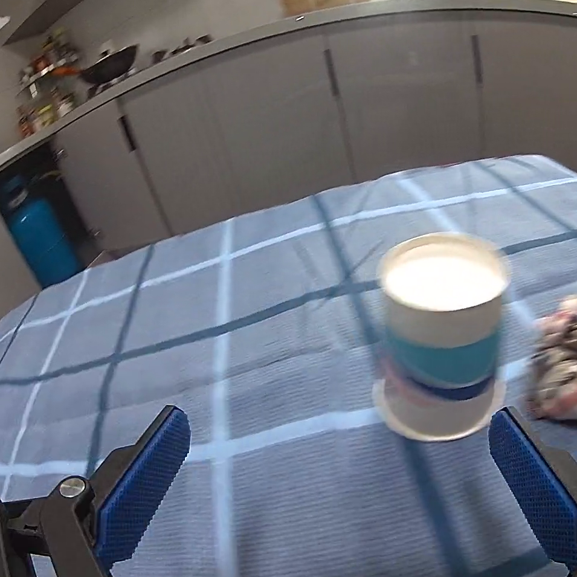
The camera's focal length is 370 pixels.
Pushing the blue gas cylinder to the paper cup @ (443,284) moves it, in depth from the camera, closer
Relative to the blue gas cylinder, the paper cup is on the right in the image.
